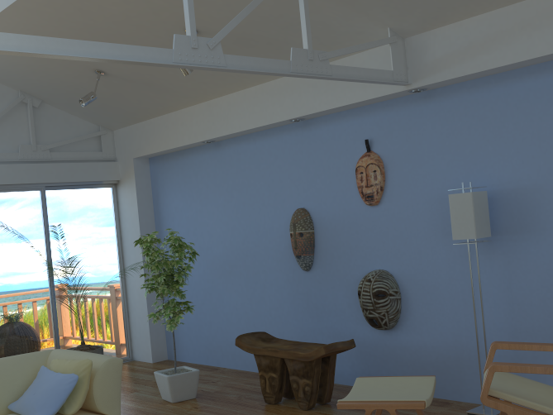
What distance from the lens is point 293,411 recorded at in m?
5.29

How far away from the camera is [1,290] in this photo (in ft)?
23.1

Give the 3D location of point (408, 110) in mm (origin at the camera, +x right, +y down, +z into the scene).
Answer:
(953, -701, 5395)

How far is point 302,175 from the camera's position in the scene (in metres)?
6.21

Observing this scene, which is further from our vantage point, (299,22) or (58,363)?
(299,22)

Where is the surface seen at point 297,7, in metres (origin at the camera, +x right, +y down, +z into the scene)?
(0.14, -1.34, 4.98)

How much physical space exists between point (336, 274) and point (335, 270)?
0.03 m

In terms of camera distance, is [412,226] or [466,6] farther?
[412,226]

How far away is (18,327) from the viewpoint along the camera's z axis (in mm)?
7134

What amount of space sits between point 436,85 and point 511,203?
946 millimetres

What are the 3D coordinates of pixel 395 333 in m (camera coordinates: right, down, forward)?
(0.90, 0.95, 5.59)

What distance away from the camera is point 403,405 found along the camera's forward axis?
3662mm

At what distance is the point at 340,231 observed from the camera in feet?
19.5

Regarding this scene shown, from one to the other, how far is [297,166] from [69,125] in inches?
112

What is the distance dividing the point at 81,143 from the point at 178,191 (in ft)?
4.08

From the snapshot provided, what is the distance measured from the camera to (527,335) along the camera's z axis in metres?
4.81

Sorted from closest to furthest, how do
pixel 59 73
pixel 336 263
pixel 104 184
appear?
pixel 336 263, pixel 59 73, pixel 104 184

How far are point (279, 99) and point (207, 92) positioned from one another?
0.83m

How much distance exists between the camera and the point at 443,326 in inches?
208

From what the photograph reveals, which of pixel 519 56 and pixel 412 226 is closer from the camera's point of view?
pixel 519 56

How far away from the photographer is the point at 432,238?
530 cm

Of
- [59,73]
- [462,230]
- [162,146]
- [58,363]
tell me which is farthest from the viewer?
[162,146]

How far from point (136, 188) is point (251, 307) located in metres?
1.96
